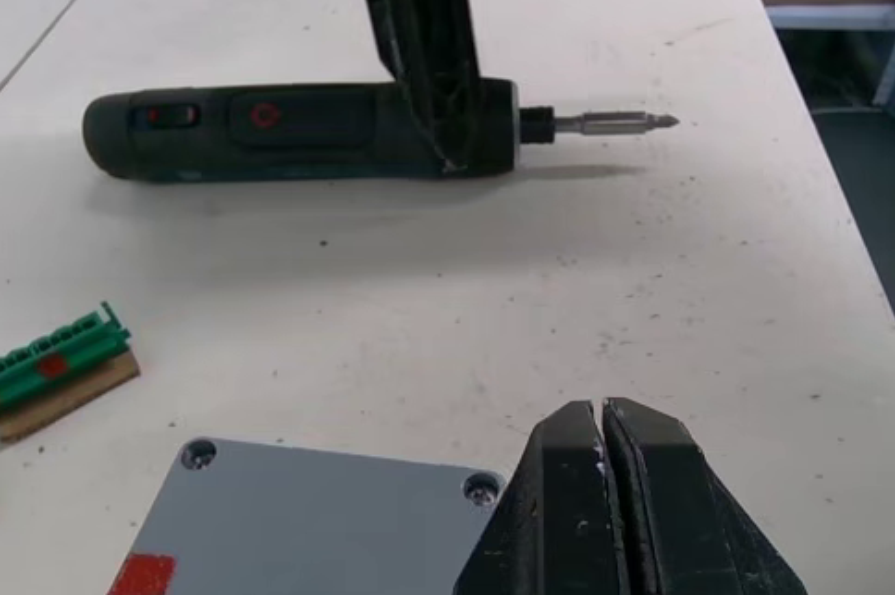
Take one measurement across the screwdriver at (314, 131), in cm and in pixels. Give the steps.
Actual size ≈ 24.0 cm
Edges: (86, 137), (675, 123)
Size in the image = √((675 - 86)² + (137 - 123)²) = 589 px
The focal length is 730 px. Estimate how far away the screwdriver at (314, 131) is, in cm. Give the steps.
Depth = focal length × actual size / size in the image = 730 × 24.0 / 589 = 29.7 cm
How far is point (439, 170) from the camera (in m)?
0.292
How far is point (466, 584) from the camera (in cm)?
6.5
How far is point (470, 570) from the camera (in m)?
0.066
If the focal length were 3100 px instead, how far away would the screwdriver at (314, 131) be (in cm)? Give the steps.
Depth = focal length × actual size / size in the image = 3100 × 24.0 / 589 = 126.3 cm
